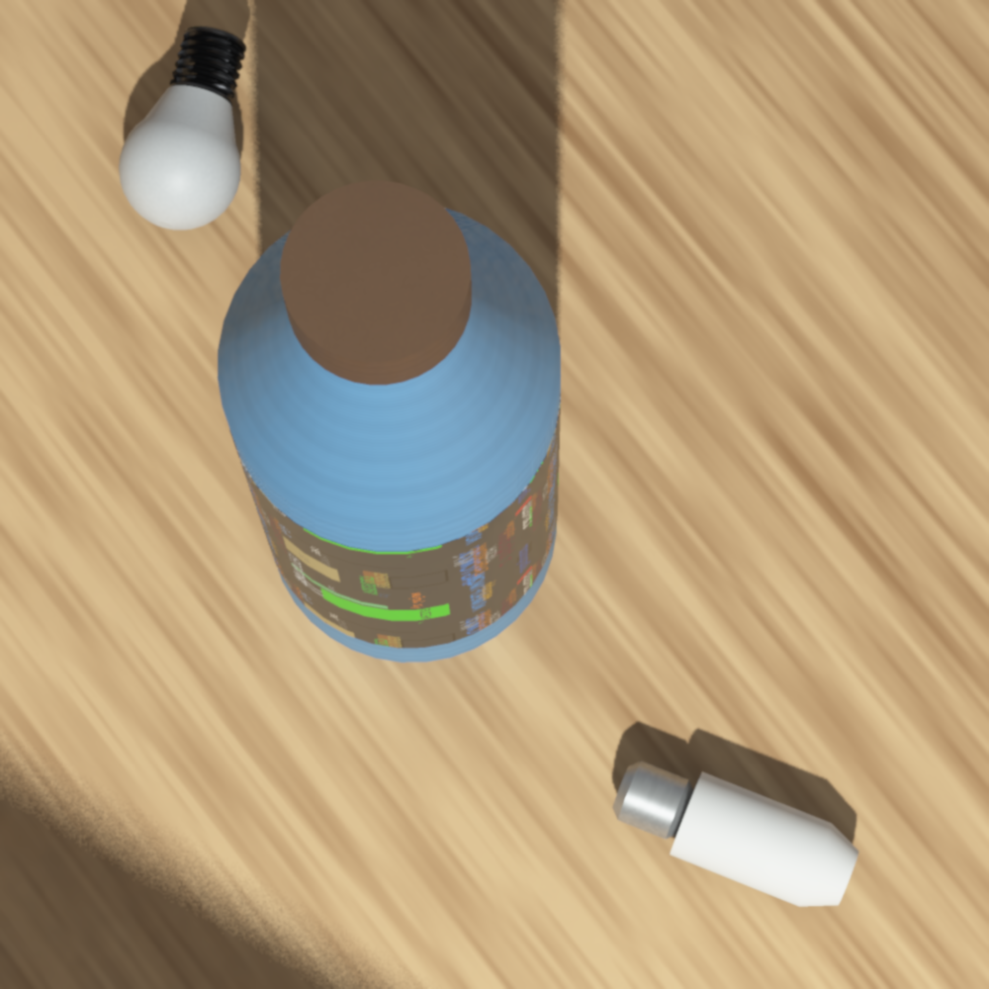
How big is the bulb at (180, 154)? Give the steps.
Physical size ≈ 4.4 cm
Edge pixels: (177, 230), (185, 30)
Size in the image = √((185 - 177)² + (230 - 30)²) = 200 px
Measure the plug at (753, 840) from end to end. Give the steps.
Physical size ≈ 4.8 cm
Edge pixels: (620, 787), (849, 878)
Size in the image = √((849 - 620)² + (878 - 787)²) = 246 px
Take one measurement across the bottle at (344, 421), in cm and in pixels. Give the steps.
Physical size ≈ 5.8 cm
Edge pixels: (227, 421), (560, 421)
Size in the image = 560 - 227 = 333 px
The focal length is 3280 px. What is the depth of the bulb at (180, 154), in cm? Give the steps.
Depth = focal length × physical size / size in the image = 3280 × 4.4 / 200 = 72.2 cm
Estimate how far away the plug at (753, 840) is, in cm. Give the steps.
Depth = focal length × physical size / size in the image = 3280 × 4.8 / 246 = 64.0 cm
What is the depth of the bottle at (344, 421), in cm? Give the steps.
Depth = focal length × physical size / size in the image = 3280 × 5.8 / 333 = 57.1 cm
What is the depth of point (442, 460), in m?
0.546
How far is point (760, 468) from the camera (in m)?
0.677
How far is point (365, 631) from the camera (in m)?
0.644
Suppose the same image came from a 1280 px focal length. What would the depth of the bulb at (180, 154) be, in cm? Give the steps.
Depth = focal length × physical size / size in the image = 1280 × 4.4 / 200 = 28.2 cm
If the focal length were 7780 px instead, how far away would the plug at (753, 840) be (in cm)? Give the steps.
Depth = focal length × physical size / size in the image = 7780 × 4.8 / 246 = 151.8 cm
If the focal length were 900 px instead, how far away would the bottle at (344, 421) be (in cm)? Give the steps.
Depth = focal length × physical size / size in the image = 900 × 5.8 / 333 = 15.7 cm
